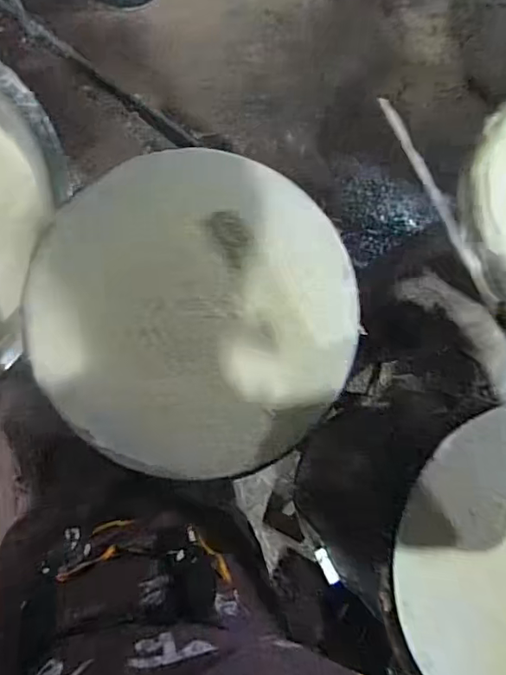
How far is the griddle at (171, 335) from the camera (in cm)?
60.6
